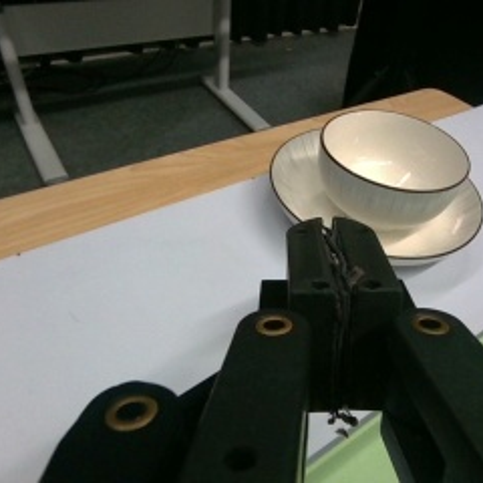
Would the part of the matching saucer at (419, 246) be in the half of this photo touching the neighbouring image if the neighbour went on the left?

no

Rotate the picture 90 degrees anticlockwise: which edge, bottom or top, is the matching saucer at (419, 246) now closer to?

top

